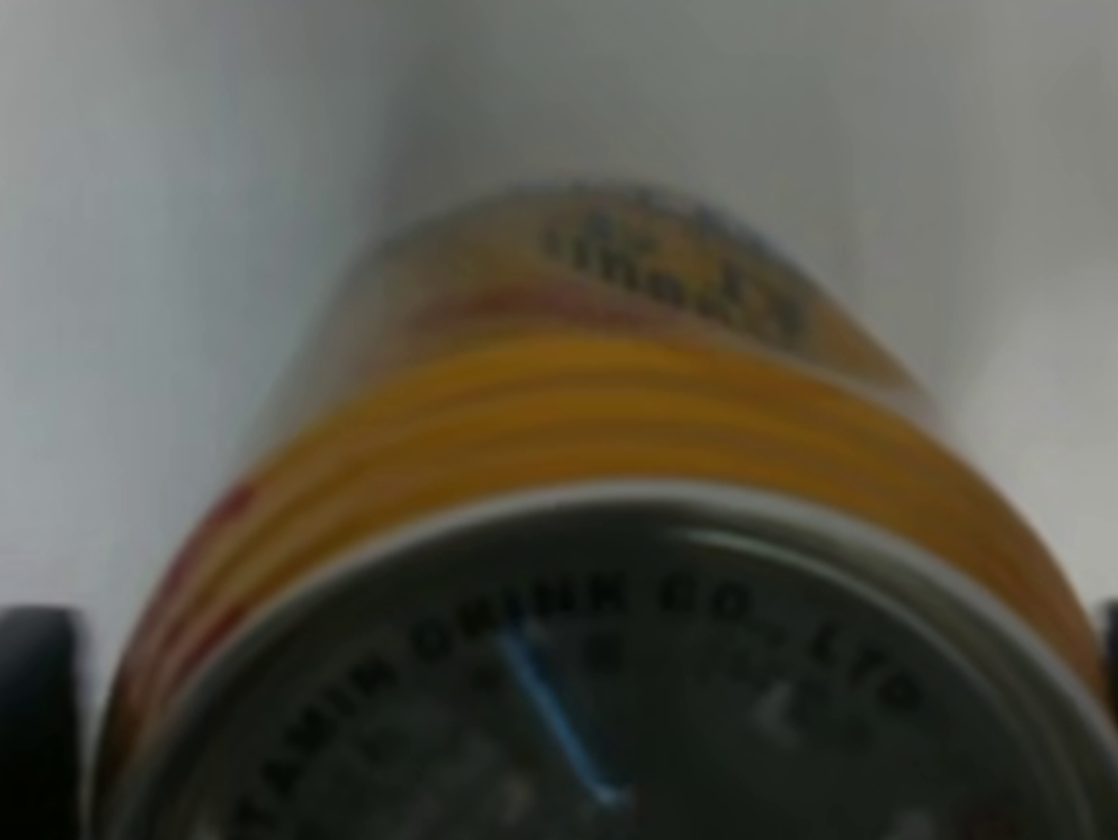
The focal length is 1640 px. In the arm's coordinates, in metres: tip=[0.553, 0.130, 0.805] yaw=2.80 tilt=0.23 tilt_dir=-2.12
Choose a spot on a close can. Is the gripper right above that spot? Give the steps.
Close can: pixel (625, 468)
Spot straight below the gripper: (596, 719)
Gap right in the picture ~ -0.002 m
Gap up in the picture ~ 0.028 m
Picture right, in the arm's axes = (cos(yaw), sin(yaw)) = (cos(2.80), sin(2.80)) = (-0.942, 0.335)
Picture up, in the arm's axes = (-sin(yaw), cos(yaw)) = (-0.335, -0.942)
Move = gap right * picture right + gap up * picture up = -0.002 * (-0.942, 0.335) + 0.028 * (-0.335, -0.942) = (-0.007, -0.027) m
Goal = tip + move = (0.553, 0.130) + (-0.007, -0.027) = (0.546, 0.103) m
Distance to move = sqrt((-0.007)**2 + (-0.027)**2) = 0.028 m
Lined up (within 0.02 m)? 0.028 >= 0.02, so no
